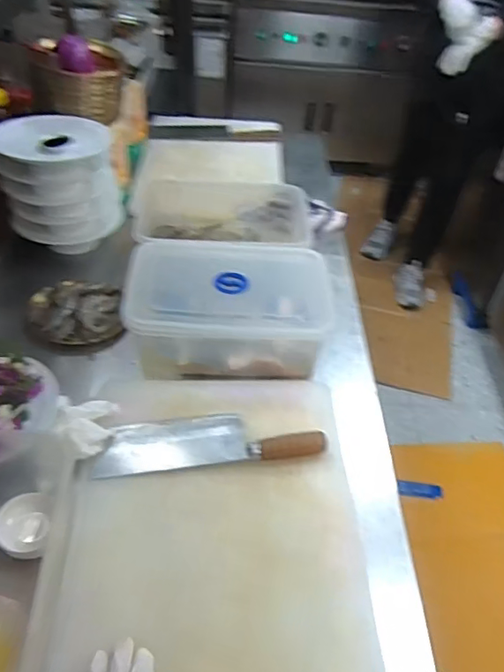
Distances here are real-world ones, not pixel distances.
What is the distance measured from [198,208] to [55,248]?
0.303 metres

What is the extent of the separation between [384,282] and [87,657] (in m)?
2.102

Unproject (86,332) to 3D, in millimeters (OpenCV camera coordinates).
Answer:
(-259, -3, 866)

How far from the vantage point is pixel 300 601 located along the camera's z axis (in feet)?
1.882

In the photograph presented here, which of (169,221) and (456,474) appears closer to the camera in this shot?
(169,221)

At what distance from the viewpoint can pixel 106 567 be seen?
0.582 m

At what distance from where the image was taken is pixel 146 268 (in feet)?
2.777

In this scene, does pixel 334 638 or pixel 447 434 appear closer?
pixel 334 638

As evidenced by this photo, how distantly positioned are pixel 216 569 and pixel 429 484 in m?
1.202

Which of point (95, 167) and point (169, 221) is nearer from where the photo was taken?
point (95, 167)

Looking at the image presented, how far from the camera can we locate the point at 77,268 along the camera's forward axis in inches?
40.51

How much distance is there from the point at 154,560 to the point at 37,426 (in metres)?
0.239

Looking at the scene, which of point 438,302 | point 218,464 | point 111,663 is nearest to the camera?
point 111,663

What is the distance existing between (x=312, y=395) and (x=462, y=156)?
1677mm

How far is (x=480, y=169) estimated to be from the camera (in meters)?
2.119

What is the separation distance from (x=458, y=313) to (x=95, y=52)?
1.684 m

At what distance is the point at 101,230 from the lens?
104.2 cm

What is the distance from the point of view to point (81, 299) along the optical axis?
0.896 metres

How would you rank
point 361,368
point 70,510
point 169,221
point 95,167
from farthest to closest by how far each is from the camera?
1. point 169,221
2. point 95,167
3. point 361,368
4. point 70,510

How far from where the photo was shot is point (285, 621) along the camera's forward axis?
0.560 m

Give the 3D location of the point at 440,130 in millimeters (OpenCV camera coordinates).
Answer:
(698, -754, 2157)

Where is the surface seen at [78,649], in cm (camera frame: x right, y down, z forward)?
(-17.3, 31.2, 51.2)

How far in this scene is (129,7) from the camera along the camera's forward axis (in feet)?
5.172
